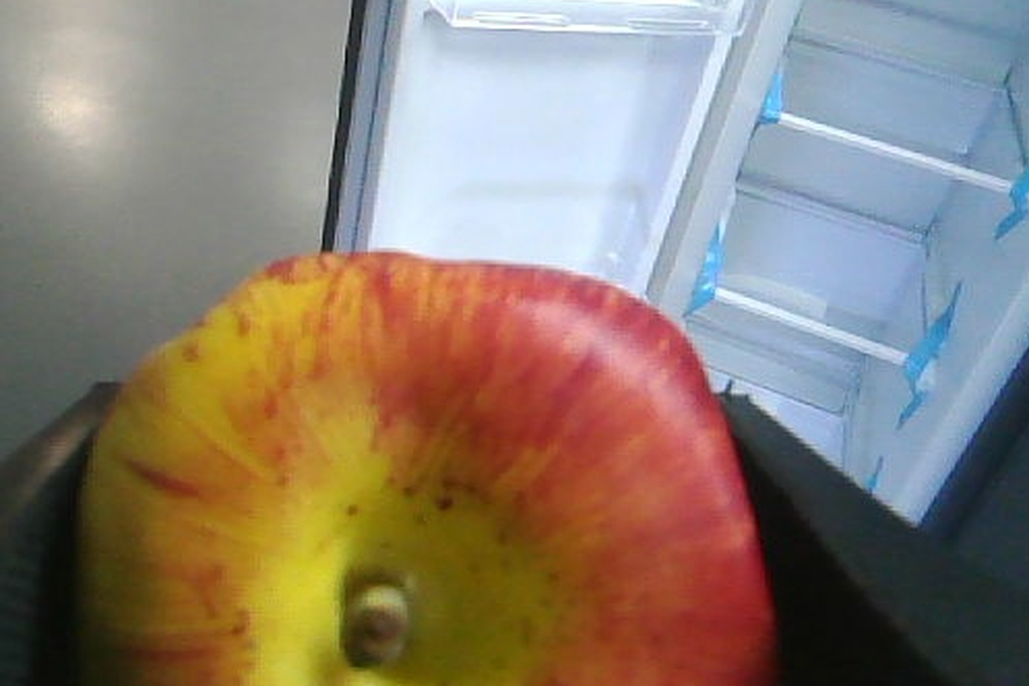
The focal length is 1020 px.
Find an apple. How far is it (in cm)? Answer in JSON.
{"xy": [414, 496], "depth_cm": 9.0}
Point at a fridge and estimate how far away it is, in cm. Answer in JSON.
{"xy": [722, 21], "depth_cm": 89.6}
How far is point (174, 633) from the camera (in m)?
0.085
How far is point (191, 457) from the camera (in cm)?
8.8
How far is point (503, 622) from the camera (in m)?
0.088
